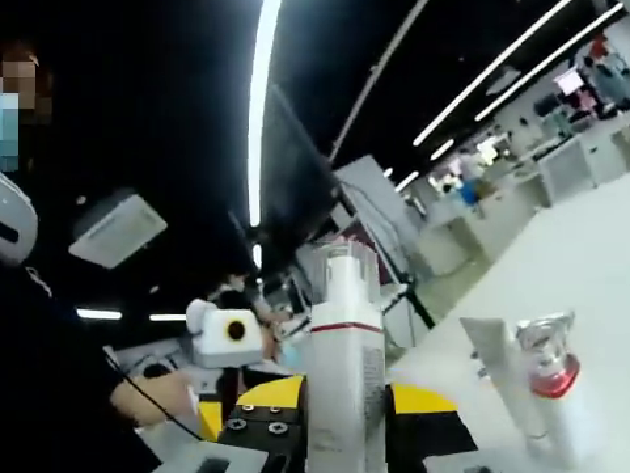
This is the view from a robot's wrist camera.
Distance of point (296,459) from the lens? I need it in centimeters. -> 5.8
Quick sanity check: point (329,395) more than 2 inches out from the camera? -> Yes.
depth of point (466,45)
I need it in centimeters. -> 300.5
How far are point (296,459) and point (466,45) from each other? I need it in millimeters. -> 4780
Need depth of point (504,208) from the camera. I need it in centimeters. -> 226.6
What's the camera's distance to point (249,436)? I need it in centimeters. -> 6.4
